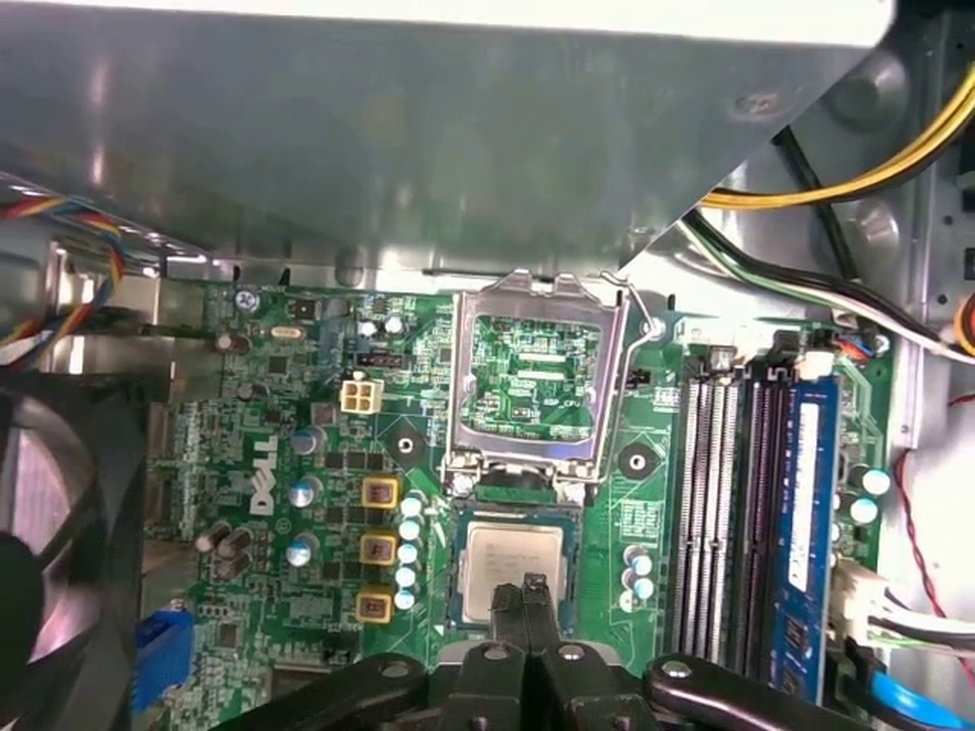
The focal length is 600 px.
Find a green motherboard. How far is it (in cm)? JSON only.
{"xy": [326, 425], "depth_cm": 19.3}
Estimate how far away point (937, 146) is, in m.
0.14
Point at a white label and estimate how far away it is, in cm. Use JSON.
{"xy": [803, 491], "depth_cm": 17.3}
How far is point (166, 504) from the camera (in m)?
0.20
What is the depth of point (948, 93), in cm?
19.8
